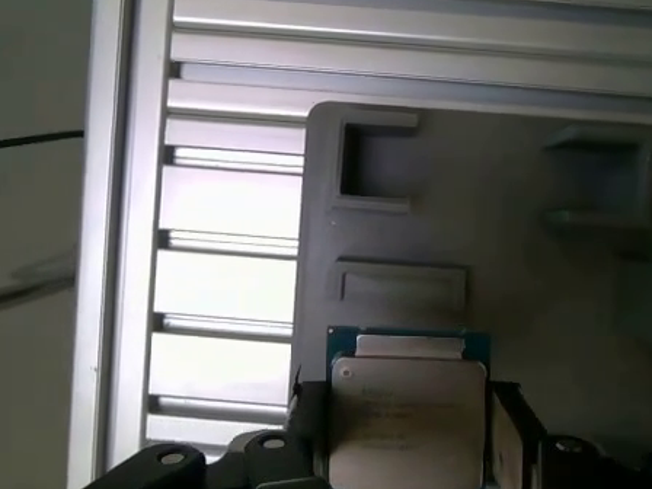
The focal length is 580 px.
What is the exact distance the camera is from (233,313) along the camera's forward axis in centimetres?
27.6

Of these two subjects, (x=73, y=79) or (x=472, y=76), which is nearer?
(x=472, y=76)

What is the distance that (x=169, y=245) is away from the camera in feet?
0.911

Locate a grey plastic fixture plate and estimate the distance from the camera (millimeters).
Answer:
[550,309], 257 millimeters

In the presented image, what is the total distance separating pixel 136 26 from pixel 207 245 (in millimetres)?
108

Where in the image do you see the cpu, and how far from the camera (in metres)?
(408, 430), 0.156 metres

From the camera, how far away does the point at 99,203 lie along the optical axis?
10.87 inches

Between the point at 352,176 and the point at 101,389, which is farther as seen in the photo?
the point at 101,389

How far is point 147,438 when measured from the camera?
284mm

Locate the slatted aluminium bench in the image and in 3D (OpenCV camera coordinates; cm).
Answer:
[478,16], at (7.0, -10.5, 25.8)

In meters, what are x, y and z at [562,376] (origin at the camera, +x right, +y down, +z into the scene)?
(0.109, 0.061, 0.259)

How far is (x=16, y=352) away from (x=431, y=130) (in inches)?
45.37

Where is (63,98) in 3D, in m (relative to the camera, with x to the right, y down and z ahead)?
(-0.504, -0.282, 1.126)

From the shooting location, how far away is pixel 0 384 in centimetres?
117.5

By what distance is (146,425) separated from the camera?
28.4cm

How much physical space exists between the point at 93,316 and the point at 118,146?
8.1 cm

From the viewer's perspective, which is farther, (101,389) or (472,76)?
(101,389)

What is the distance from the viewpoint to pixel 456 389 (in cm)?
15.5

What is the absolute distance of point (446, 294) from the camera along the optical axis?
250 millimetres

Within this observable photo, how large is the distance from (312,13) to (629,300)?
0.190 meters
